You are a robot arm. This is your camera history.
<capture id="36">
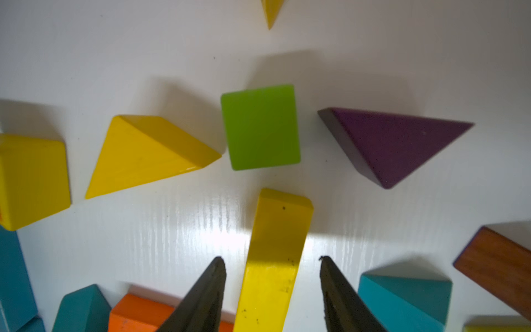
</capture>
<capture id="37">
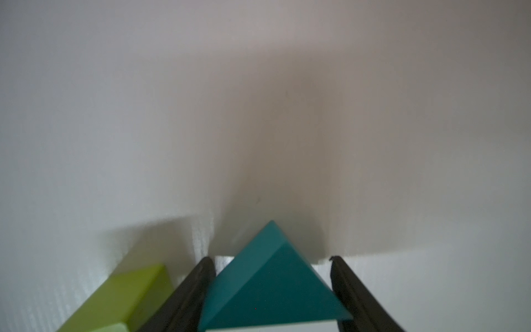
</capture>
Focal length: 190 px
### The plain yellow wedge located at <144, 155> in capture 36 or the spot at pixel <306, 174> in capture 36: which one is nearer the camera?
The plain yellow wedge located at <144, 155> in capture 36.

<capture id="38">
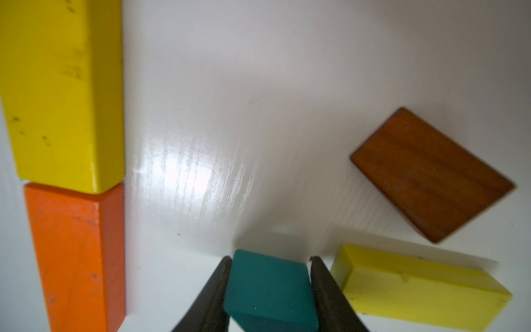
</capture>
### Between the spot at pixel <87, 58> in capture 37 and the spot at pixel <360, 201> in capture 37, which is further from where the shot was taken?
The spot at pixel <360, 201> in capture 37.

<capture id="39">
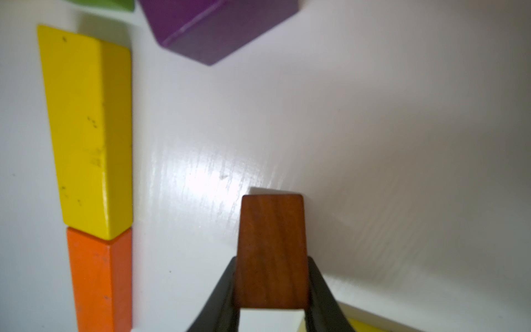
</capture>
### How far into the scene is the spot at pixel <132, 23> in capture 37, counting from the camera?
7.6 centimetres.

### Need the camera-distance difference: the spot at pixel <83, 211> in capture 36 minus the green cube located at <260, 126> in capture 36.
3.9 centimetres.

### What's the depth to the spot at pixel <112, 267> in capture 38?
9.6 centimetres.

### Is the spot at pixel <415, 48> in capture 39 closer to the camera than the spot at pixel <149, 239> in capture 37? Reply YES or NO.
YES.

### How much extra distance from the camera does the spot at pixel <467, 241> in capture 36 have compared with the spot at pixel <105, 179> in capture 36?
3.3 centimetres.

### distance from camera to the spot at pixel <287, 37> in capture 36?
10.1 centimetres.

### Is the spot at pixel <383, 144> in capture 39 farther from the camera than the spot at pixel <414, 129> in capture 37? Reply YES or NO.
NO.

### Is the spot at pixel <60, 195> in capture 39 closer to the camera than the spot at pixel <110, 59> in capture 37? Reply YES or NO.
NO.

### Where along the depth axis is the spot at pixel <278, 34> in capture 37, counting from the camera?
8.5 centimetres.

